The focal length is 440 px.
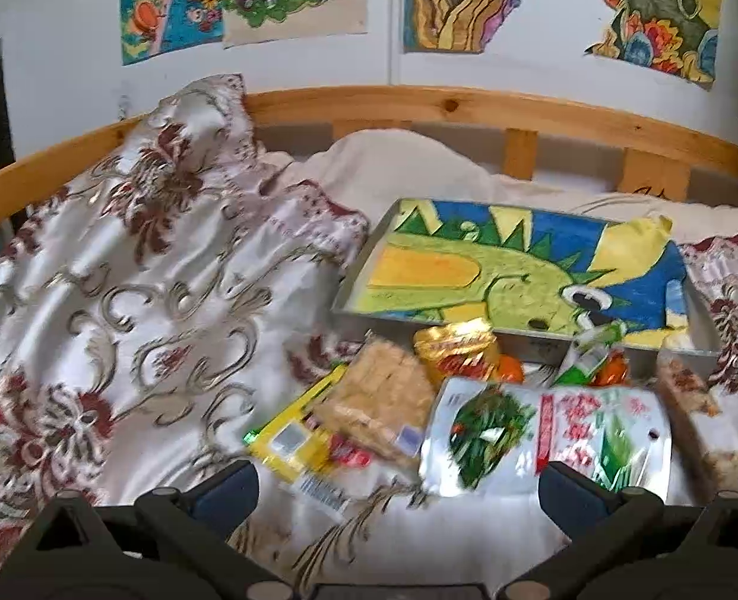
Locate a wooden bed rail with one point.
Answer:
(455, 109)

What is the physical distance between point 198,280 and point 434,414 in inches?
11.68

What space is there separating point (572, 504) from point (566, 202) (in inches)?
20.98

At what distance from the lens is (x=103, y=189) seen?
0.399 metres

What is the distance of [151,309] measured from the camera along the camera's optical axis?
0.382 metres

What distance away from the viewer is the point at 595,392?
0.259 metres

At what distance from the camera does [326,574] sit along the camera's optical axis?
7.93 inches

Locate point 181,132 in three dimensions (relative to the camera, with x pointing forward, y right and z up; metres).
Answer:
(0.432, -0.207, 0.189)

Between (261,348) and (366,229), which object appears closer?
(261,348)

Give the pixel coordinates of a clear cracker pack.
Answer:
(378, 403)

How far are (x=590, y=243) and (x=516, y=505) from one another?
384 millimetres

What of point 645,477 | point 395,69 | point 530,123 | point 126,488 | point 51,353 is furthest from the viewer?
point 395,69

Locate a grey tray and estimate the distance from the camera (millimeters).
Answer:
(521, 346), 343 millimeters

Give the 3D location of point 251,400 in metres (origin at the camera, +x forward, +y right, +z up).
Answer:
(0.288, -0.081, -0.067)

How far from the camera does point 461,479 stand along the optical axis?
0.244 metres

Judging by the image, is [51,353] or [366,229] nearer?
[51,353]

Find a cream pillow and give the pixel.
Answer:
(396, 165)

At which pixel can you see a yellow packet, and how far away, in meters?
(293, 442), 0.270 meters

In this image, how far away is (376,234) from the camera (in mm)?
506

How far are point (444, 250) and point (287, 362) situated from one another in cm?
25.4

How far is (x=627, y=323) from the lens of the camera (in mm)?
379

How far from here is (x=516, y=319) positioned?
0.401 m

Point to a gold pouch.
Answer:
(458, 347)
